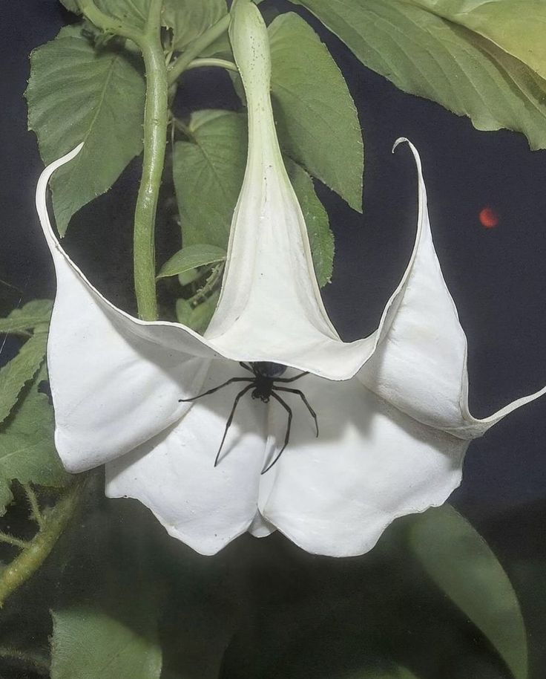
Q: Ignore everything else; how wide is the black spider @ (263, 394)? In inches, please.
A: roughly 2.1 inches
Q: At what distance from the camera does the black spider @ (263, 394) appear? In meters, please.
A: roughly 0.437 meters
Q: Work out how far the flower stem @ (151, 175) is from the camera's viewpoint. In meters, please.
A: roughly 0.452 meters
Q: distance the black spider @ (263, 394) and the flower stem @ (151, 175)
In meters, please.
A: roughly 0.102 meters
